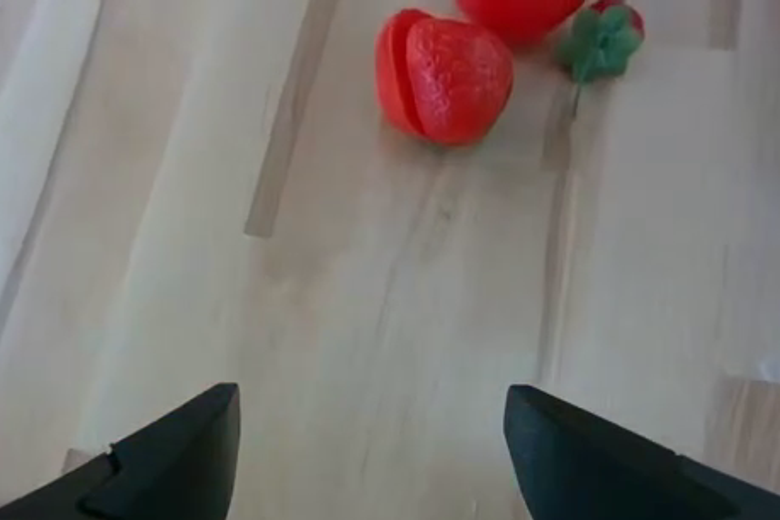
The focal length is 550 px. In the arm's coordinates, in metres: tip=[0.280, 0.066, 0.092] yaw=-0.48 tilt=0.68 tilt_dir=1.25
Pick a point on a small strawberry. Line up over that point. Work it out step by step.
Small strawberry: pixel (442, 58)
Where the gripper would land: (385, 447)
Gap right in the picture ~ 0.025 m
Gap up in the picture ~ 0.123 m
Picture right, in the arm's axes = (cos(yaw), sin(yaw)) = (cos(-0.48), sin(-0.48)) = (0.887, -0.462)
Picture up, in the arm's axes = (-sin(yaw), cos(yaw)) = (0.462, 0.887)
Move = gap right * picture right + gap up * picture up = 0.025 * (0.887, -0.462) + 0.123 * (0.462, 0.887) = (0.079, 0.098) m
Target = tip + move = (0.280, 0.066) + (0.079, 0.098) = (0.359, 0.164) m
Length of the move = sqrt(0.079**2 + 0.098**2) = 0.126 m
Lined up to begin with (within 0.02 m)? 0.126 >= 0.02, so no
